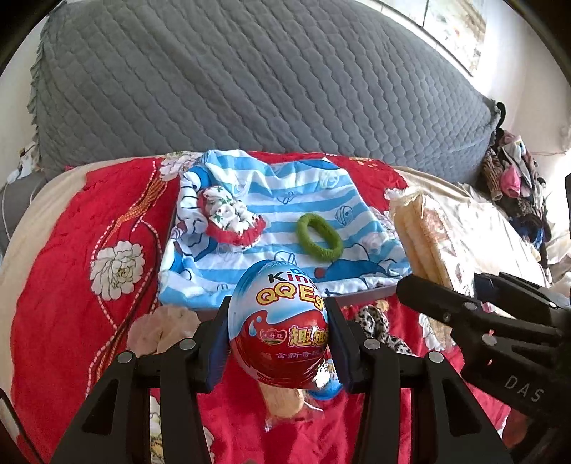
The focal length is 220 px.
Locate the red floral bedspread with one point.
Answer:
[71,286]

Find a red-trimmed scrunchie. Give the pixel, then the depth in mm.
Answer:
[228, 218], 272 mm

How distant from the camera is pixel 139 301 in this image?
0.691 feet

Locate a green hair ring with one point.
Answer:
(318, 241)

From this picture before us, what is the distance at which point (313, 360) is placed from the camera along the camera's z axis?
3.51 inches

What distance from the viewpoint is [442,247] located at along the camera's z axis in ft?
0.393

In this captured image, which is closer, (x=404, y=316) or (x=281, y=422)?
(x=281, y=422)

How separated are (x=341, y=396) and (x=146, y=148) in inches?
25.08

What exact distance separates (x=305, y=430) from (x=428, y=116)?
1016mm

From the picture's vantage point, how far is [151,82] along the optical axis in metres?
0.352

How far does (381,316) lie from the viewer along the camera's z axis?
0.732 feet

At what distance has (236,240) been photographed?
10.13 inches

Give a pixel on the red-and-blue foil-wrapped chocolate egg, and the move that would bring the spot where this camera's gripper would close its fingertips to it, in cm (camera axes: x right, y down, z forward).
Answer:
(278, 321), offset (-0.1, -0.2, -4.1)

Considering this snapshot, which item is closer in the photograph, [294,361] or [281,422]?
[294,361]

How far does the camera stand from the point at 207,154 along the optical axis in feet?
0.969

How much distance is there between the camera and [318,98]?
524mm

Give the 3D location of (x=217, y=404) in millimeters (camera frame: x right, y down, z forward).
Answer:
(-63, 158, 167)

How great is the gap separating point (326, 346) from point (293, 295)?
29 millimetres

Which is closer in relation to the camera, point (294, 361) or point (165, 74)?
point (294, 361)

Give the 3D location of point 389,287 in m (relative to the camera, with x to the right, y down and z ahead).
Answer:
(0.134, 0.056, 0.248)

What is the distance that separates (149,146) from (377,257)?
1.864ft
